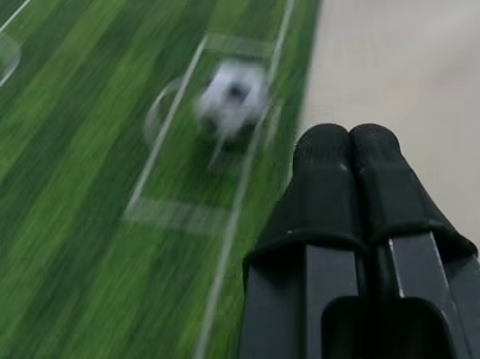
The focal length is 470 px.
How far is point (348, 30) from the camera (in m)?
0.205
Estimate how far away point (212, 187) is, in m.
0.145
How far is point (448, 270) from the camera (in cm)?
6.5
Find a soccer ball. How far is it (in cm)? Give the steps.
Pixel: (231, 106)
Endpoints: (206, 85), (263, 117)
Size in the image = sqrt((263 - 206)^2 + (117 - 85)^2) = 65 px
True size: about 2.3 cm
Depth = focal length * true size / size in the image = 470 * 2.3 / 65 = 16.6 cm
